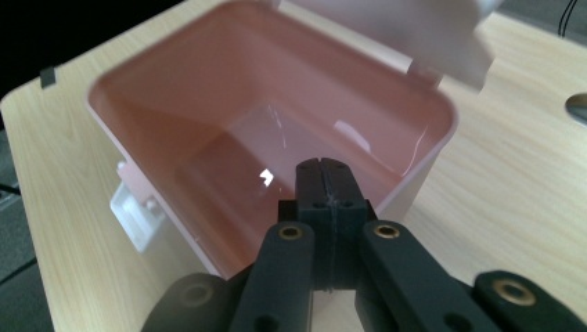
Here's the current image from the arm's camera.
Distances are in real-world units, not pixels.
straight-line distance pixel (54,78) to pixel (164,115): 31.0 cm
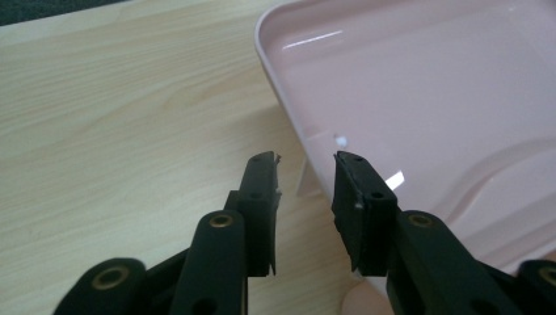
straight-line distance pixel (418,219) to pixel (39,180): 25.9 cm
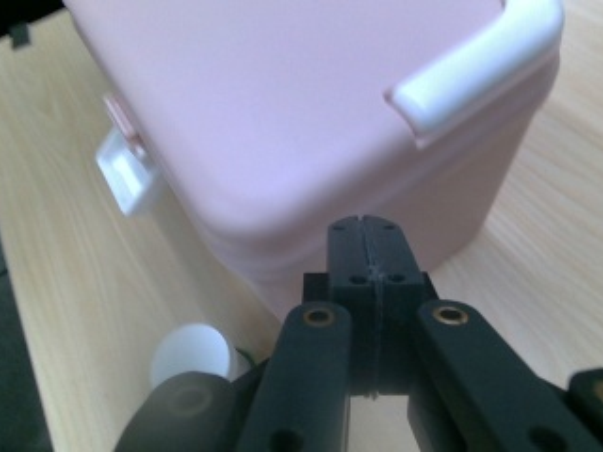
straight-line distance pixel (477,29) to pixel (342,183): 7.3 cm
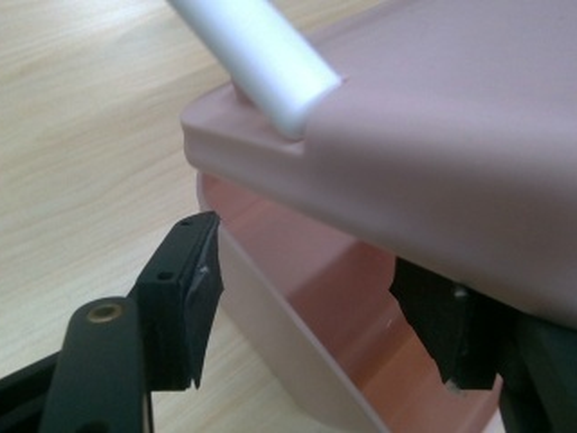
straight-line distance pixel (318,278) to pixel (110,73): 23.6 cm
